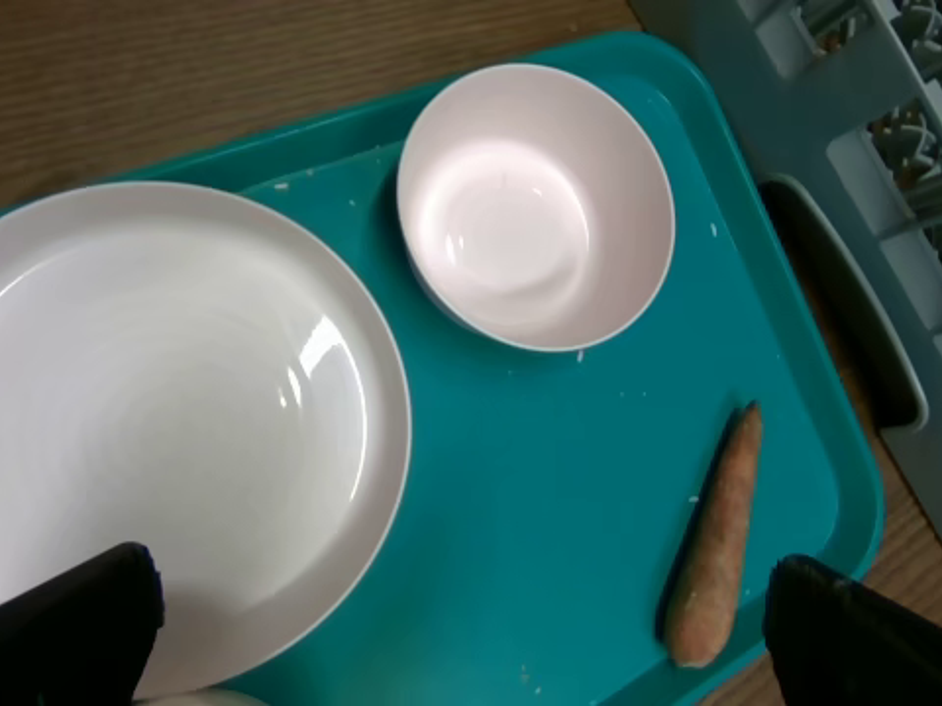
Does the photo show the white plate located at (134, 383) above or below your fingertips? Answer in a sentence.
The white plate located at (134, 383) appears above the fingertips in the photo.
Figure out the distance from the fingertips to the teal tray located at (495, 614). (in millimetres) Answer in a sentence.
The separation between the fingertips and the teal tray located at (495, 614) measures 202 millimetres.
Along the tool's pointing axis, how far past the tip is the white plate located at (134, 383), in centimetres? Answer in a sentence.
Only counting the approach direction, the white plate located at (134, 383) is forward of the fingertip plane by 14.5 centimetres.
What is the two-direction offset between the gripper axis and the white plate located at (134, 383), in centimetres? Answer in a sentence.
The in-plane displacement from the gripper axis to the white plate located at (134, 383) amounts to 12.8 centimetres to the left and 4.6 centimetres down.
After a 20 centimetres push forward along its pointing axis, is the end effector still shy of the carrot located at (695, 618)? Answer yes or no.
No.
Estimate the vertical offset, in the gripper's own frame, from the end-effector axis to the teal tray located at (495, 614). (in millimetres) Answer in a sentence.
The gripper's vertical error to the teal tray located at (495, 614), expressed in its own frame, is 154 millimetres down.
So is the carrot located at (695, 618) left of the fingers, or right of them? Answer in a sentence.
In the photo, the carrot located at (695, 618) is found to the right of the gripper.
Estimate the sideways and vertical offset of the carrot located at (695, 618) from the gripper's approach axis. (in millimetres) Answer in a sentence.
In the tool frame, pointing the fingers straight at the carrot located at (695, 618) calls for a shift of 103 millimetres to the right and 156 millimetres down.
